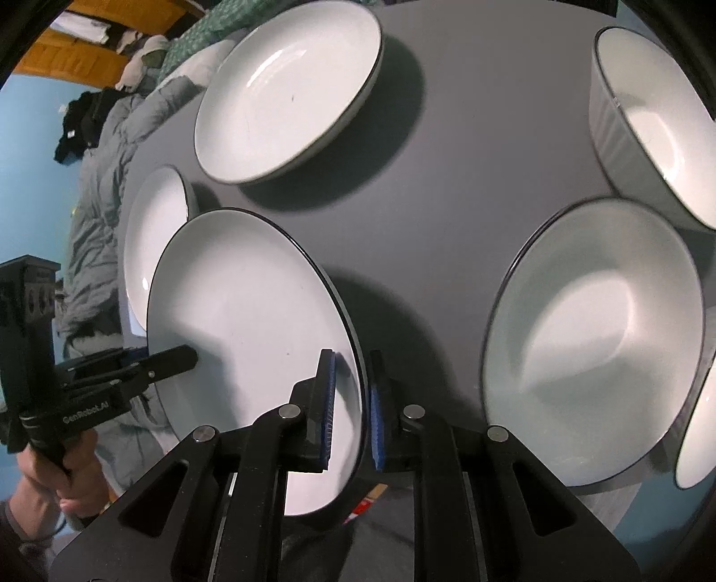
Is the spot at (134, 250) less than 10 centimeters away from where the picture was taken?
no
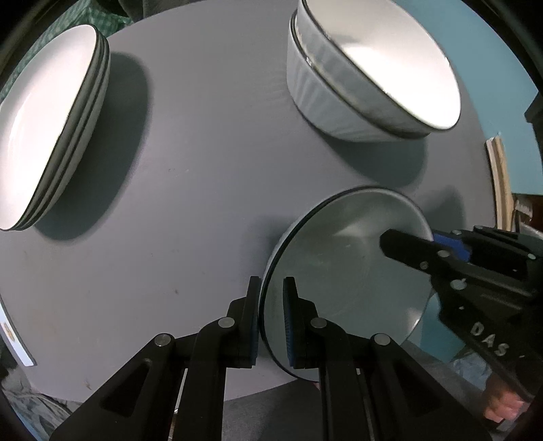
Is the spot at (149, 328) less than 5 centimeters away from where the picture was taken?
no
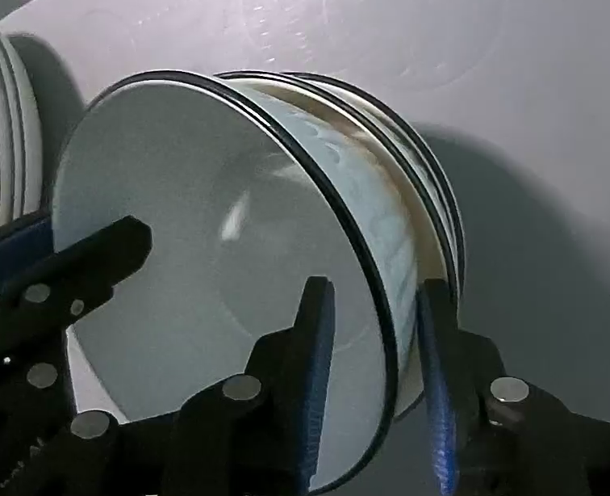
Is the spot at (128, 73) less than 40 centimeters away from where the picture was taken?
yes
